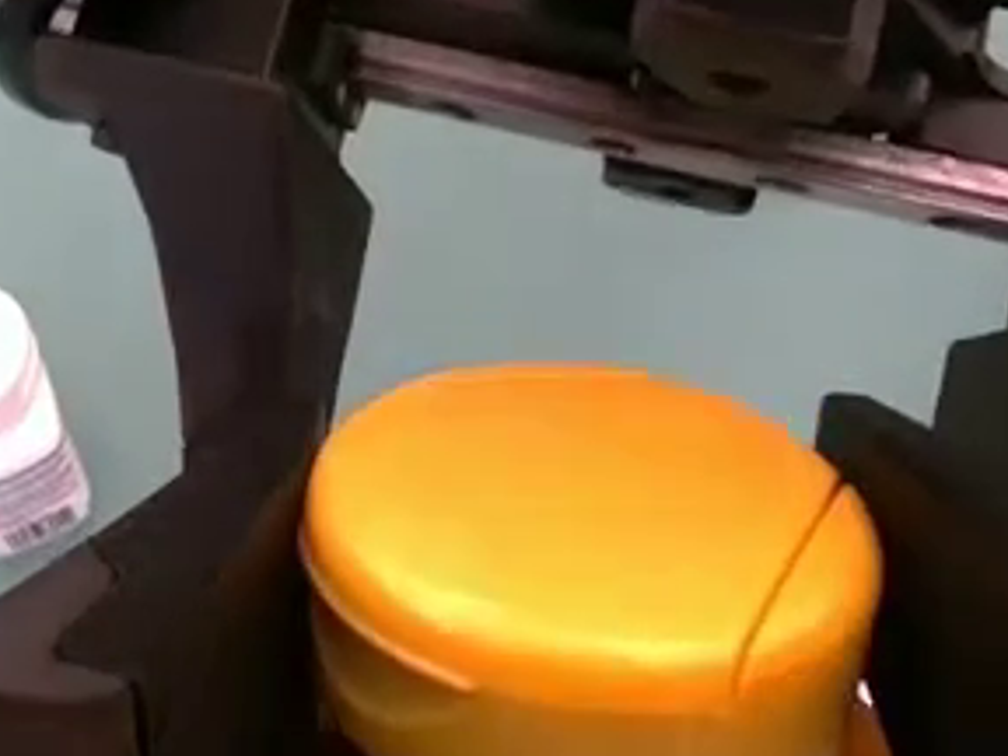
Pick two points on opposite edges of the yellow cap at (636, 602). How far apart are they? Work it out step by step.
True span ~ 4.1 cm
Edge pixels: (320, 602), (873, 602)
Apparent span = 873 - 320 = 553 px
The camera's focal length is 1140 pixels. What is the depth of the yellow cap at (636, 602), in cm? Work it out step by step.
Distance from the camera = focal length * true span / apparent span = 1140 * 4.1 / 553 = 8.5 cm
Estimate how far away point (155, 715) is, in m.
0.062
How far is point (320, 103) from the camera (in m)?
0.138
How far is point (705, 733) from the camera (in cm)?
8.0
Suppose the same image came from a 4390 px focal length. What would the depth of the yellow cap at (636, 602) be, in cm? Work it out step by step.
Distance from the camera = focal length * true span / apparent span = 4390 * 4.1 / 553 = 32.5 cm
